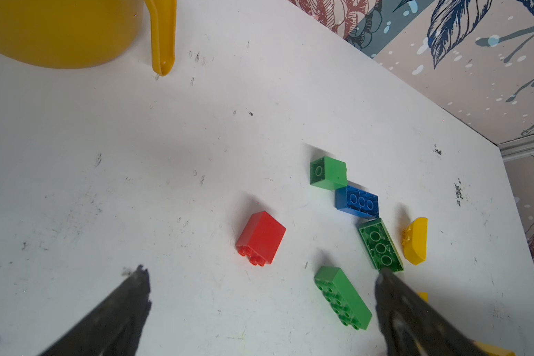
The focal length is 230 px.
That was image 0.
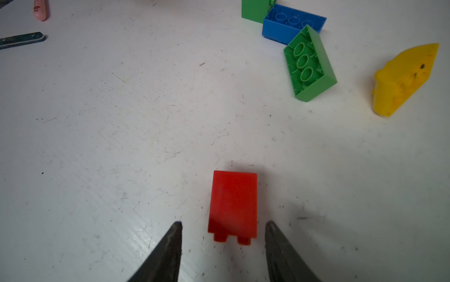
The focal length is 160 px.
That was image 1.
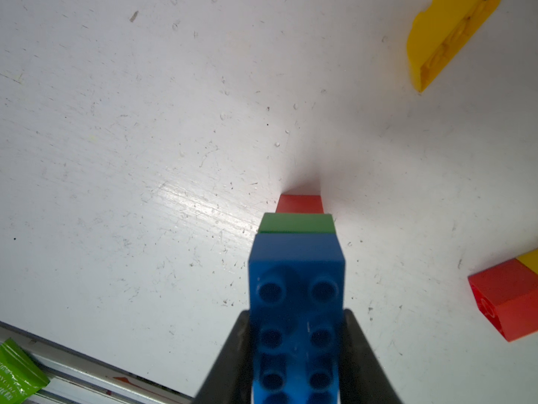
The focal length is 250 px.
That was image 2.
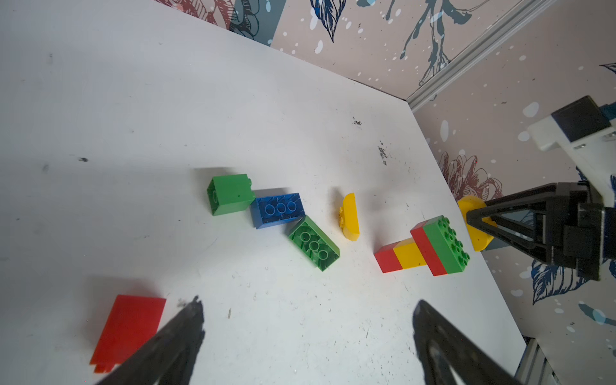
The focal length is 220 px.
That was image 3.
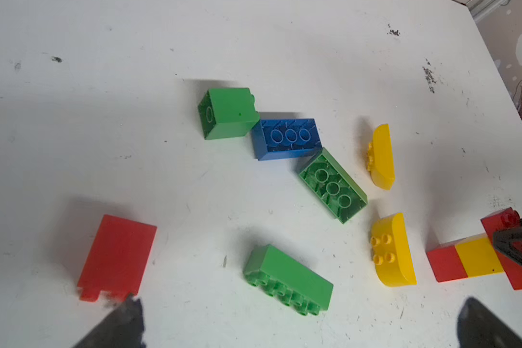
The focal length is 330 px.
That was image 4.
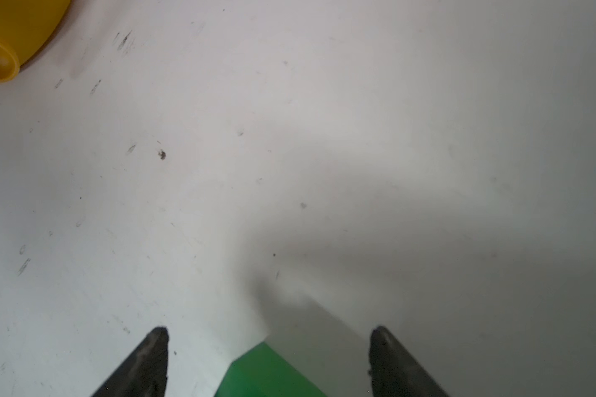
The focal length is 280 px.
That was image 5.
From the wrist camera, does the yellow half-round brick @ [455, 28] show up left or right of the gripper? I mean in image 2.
Right
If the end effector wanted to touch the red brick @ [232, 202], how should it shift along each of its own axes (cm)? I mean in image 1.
Right: 0.5 cm, then up: 0.5 cm, then forward: 1.5 cm
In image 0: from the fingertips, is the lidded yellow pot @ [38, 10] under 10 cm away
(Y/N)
N
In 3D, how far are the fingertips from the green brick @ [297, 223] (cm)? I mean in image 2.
3.5 cm
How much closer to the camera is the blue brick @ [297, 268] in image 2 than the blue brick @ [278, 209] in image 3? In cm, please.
20.0 cm
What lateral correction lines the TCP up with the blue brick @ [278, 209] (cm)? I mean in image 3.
Left: 3.6 cm
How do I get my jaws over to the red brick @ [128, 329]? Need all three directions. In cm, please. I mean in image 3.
Left: 12.4 cm, then down: 6.2 cm, then forward: 3.0 cm
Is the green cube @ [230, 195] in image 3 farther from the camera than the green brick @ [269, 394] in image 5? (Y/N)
Y
